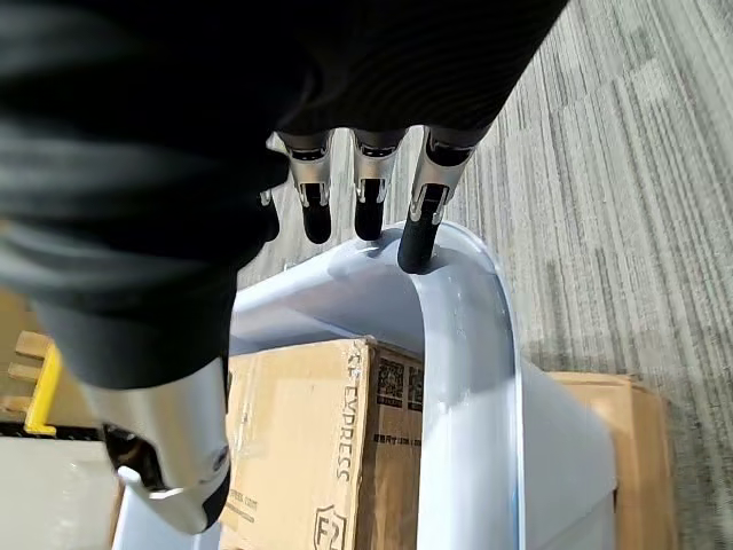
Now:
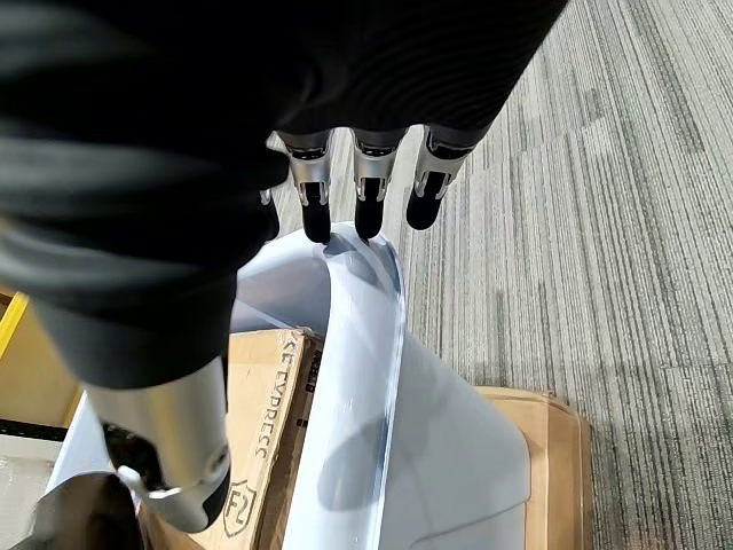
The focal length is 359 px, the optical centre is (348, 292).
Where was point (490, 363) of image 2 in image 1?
[547, 341]
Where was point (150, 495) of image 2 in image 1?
on the gripper
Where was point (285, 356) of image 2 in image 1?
[352, 370]
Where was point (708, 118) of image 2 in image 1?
out of view
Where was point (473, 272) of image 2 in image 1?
[519, 244]
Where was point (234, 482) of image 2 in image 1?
[319, 507]
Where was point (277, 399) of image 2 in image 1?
[351, 417]
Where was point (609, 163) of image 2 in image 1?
[667, 109]
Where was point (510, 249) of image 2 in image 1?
[559, 215]
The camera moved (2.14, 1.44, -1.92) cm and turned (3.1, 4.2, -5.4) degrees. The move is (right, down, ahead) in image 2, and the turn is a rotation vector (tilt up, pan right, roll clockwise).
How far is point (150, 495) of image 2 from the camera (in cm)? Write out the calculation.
Match in image 1: it moves with the camera, so can't triangulate
Depth ~ 7.2 cm
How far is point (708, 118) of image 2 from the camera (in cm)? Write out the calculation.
Match in image 1: out of view, so can't triangulate
Depth ~ 50.1 cm
